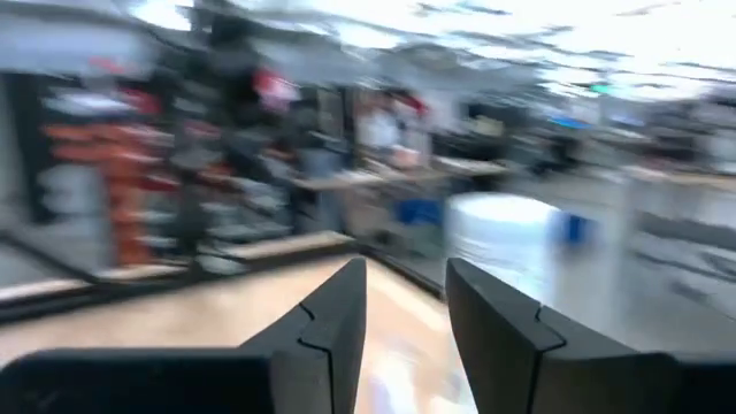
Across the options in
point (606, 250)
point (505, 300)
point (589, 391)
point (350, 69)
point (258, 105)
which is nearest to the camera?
point (589, 391)

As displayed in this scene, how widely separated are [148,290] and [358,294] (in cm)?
72.8

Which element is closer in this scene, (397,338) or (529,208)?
(529,208)

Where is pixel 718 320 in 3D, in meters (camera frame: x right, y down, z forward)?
(2.063, 0.659, 2.177)

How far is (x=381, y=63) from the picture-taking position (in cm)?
440.3

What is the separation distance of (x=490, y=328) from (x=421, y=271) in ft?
2.17

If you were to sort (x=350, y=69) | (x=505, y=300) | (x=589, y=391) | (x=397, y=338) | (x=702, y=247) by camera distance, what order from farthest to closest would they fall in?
1. (x=350, y=69)
2. (x=702, y=247)
3. (x=397, y=338)
4. (x=505, y=300)
5. (x=589, y=391)

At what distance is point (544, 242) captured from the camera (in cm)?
36.6

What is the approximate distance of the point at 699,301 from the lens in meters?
2.40

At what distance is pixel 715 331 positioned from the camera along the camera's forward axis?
2.07 m

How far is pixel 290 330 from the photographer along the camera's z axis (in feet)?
0.21

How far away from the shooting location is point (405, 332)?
545 millimetres

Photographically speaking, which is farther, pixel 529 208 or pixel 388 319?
pixel 388 319

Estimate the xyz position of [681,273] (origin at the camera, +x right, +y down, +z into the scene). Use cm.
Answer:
(212.6, 43.8, 250.4)

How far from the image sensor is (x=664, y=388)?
0.119 ft

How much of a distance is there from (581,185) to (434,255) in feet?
8.79

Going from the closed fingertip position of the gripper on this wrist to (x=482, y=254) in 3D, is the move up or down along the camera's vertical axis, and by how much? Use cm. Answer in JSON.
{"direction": "down", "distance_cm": 2.8}

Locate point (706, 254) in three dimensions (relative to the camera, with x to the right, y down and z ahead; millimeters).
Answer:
(2140, 290, 2332)

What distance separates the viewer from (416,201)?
3893 mm

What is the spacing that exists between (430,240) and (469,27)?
2719mm

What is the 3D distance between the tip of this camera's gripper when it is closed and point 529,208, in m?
0.32

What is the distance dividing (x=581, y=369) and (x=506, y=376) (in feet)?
0.07

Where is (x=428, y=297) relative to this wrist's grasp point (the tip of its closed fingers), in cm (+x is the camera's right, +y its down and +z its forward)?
(9.3, 13.8, 54.7)

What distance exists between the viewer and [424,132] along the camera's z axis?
3407 mm

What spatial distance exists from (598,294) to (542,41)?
10.452 feet

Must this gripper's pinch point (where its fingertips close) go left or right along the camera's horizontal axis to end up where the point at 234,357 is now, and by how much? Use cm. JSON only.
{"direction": "left", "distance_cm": 2.3}

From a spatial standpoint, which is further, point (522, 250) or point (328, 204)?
point (328, 204)
